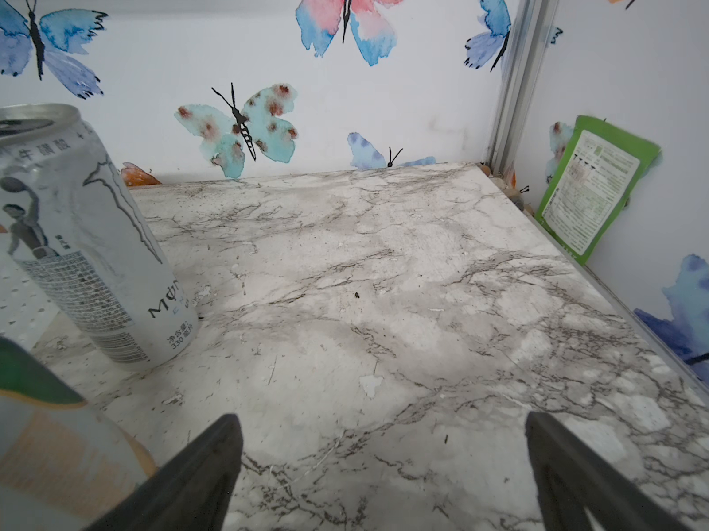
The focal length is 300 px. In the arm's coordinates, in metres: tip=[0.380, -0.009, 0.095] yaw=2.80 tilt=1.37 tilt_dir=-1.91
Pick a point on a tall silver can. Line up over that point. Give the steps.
Tall silver can: pixel (36, 183)
Where the gripper would land: (375, 518)
Error right in the image ≈ -0.146 m
Error up in the image ≈ 0.073 m
Image right, in the arm's axes = (cos(yaw), sin(yaw)) = (cos(2.80), sin(2.80)) = (-0.942, 0.335)
Image up, in the arm's axes = (-sin(yaw), cos(yaw)) = (-0.335, -0.942)
Move = error right × image right + error up × image up = -0.146 × (-0.942, 0.335) + 0.073 × (-0.335, -0.942) = (0.113, -0.118) m
New position = tip + move = (0.380, -0.009) + (0.113, -0.118) = (0.493, -0.127) m
Length of the move = √(0.113² + (-0.118)²) = 0.163 m
Lined up to begin with (within 0.02 m)? 0.163 ≥ 0.02, so no
